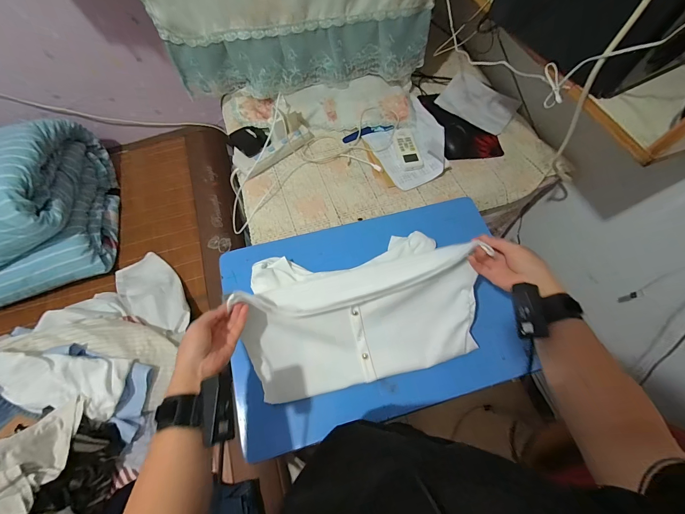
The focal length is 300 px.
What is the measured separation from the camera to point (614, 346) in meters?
0.792

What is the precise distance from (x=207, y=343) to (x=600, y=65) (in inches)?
25.16

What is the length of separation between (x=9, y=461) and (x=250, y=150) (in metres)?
0.773

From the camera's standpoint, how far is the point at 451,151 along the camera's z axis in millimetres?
812

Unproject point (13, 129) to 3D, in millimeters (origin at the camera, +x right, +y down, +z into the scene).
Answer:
(-918, -356, 836)

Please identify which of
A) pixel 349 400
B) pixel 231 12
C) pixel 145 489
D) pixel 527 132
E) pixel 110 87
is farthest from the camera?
pixel 110 87

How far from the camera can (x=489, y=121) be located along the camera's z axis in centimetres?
86.2

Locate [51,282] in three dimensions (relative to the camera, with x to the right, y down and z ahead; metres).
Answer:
(-0.900, 0.078, 0.926)

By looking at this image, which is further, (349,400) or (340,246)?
(340,246)

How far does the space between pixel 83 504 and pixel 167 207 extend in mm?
875

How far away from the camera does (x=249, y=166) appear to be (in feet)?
2.413

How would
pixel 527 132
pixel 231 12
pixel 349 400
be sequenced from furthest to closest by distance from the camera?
1. pixel 527 132
2. pixel 231 12
3. pixel 349 400

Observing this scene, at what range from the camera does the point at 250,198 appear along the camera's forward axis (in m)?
0.738

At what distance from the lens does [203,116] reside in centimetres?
122.1

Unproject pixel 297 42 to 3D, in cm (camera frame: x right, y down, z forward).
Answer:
(-11.1, -53.3, 74.4)

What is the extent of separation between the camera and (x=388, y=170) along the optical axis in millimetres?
779

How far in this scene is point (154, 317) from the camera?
0.875 meters

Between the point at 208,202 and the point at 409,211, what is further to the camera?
the point at 208,202

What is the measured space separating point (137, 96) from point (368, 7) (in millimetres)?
921

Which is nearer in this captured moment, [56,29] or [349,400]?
[349,400]

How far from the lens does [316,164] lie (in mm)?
788

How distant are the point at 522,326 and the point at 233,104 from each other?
85.3 cm

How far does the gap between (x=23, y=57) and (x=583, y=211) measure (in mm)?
1709
